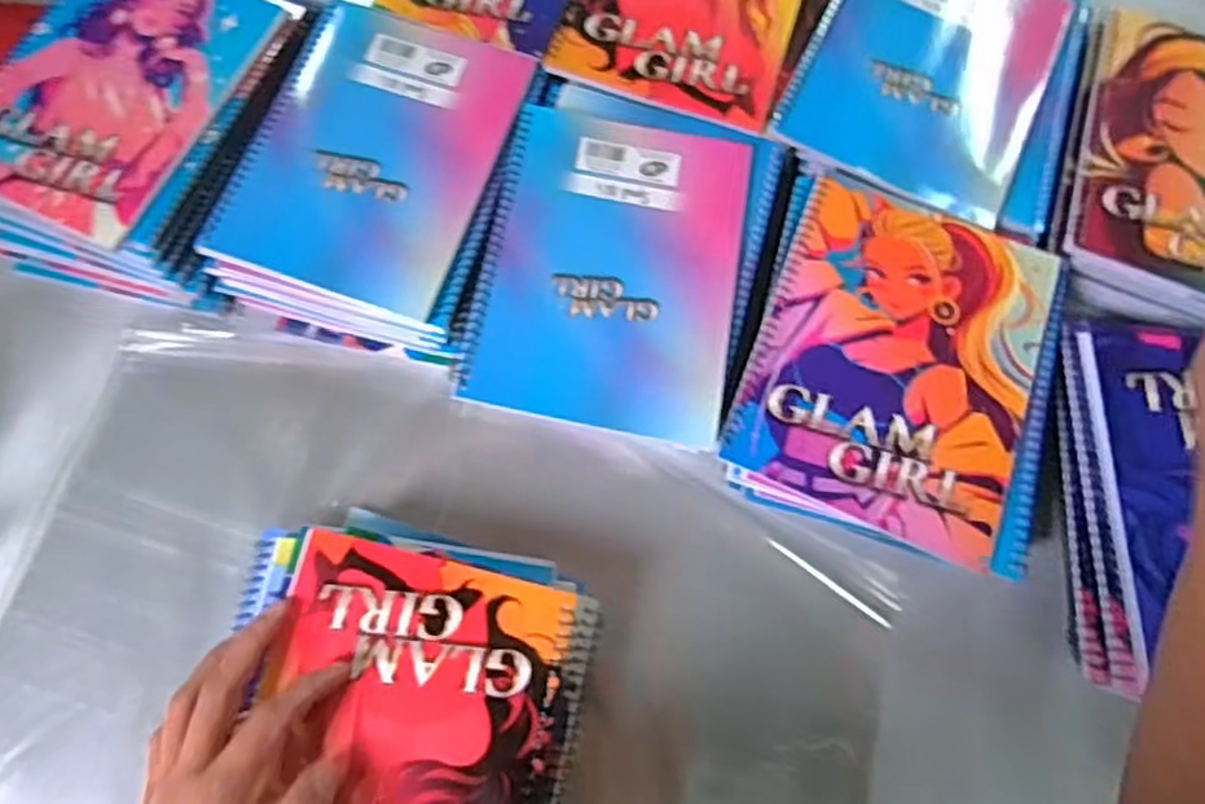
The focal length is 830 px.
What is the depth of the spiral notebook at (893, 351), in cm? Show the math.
Edge pixels: (966, 225), (862, 530)
Physical span ≈ 18.3 cm
Span in pixels = √((966 - 862)² + (530 - 225)²) = 322 px
Depth = focal length × physical span / span in pixels = 830 × 18.3 / 322 = 47.2 cm
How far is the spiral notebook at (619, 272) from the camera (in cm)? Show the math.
Edge pixels: (656, 110), (578, 424)
Physical span ≈ 19.2 cm
Span in pixels = √((656 - 578)² + (424 - 110)²) = 324 px
Depth = focal length × physical span / span in pixels = 830 × 19.2 / 324 = 49.2 cm
